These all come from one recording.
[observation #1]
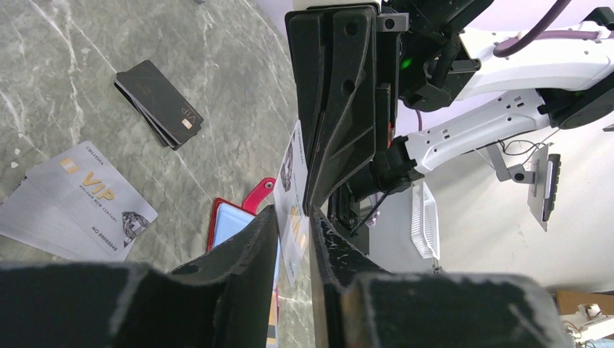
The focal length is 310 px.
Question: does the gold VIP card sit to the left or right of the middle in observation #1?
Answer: Left.

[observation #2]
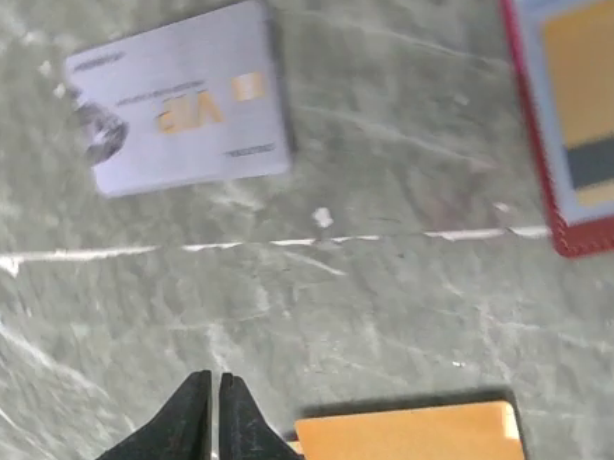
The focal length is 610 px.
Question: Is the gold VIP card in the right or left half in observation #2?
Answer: Left.

